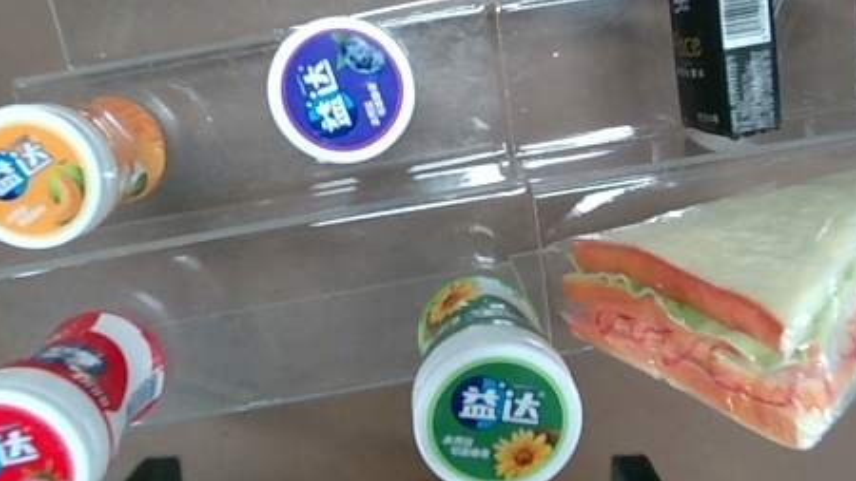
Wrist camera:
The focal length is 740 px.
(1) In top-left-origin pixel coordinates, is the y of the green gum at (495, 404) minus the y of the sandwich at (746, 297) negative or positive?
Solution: positive
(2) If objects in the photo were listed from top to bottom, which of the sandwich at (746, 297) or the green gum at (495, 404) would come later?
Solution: the green gum
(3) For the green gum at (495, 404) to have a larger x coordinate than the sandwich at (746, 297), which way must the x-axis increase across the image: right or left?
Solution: left
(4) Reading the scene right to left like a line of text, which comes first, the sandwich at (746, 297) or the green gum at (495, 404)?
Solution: the sandwich
